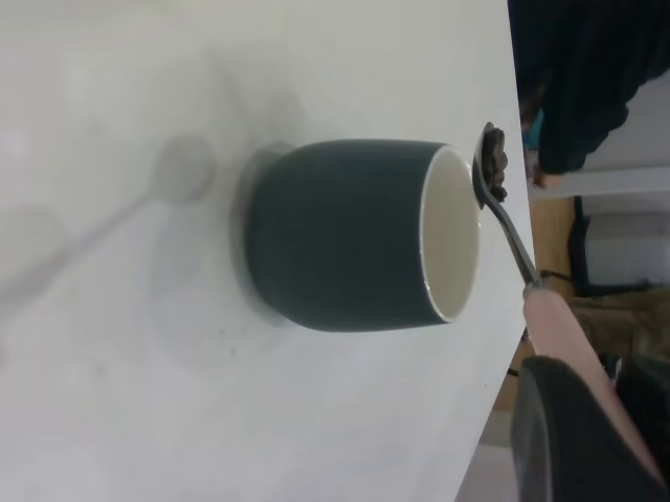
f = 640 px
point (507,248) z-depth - 713 mm.
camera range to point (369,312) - 275 mm.
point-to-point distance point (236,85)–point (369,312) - 124 mm.
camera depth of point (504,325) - 696 mm.
